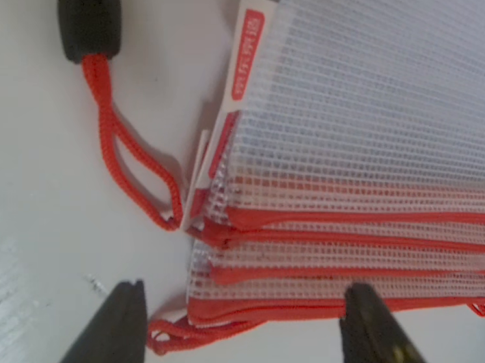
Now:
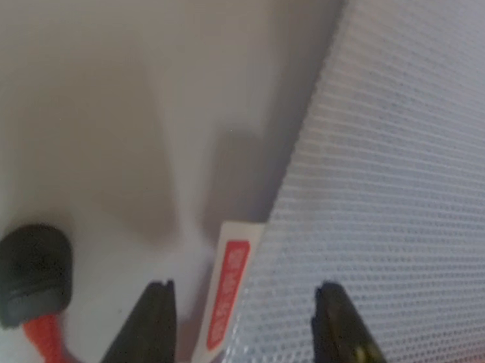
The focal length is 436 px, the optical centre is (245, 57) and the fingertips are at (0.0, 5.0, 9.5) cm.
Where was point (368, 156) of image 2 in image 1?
out of view
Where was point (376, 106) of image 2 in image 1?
out of view
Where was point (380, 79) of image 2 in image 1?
out of view
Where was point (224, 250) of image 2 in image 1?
[243, 17]
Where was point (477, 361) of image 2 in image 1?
[456, 186]
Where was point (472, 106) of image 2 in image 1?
out of view
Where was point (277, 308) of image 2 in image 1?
[285, 85]
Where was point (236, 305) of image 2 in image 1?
[253, 69]
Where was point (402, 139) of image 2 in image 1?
out of view
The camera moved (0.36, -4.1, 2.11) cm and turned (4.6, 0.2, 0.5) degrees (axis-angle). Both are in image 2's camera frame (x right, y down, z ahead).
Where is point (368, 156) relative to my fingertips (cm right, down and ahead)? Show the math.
In image 1: out of view, so can't triangulate
Depth by eye ≈ 12.2 cm
Right of the camera ≈ 3.5 cm
Down from the camera ≈ 2.6 cm
From the fingertips = (right, down, depth) − fingertips = (3.5, 2.6, 12.2) − (0.0, 5.0, 9.5) = (3.5, -2.4, 2.7) cm
Is that point where the fingertips would close? no
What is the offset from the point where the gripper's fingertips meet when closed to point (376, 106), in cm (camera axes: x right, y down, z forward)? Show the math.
In image 1: out of view, so can't triangulate
Depth by eye ≈ 11.9 cm
Right of the camera = (x − centre x) × depth ÷ focal length = (376 − 245) × 11.9 ÷ 436 = 3.6 cm
Down from the camera = (y − centre y) × depth ÷ focal length = (106 − 57) × 11.9 ÷ 436 = 1.3 cm
From the fingertips = (right, down, depth) − fingertips = (3.6, 1.3, 11.9) − (0.0, 5.0, 9.5) = (3.6, -3.7, 2.4) cm
Is that point where the fingertips would close? no
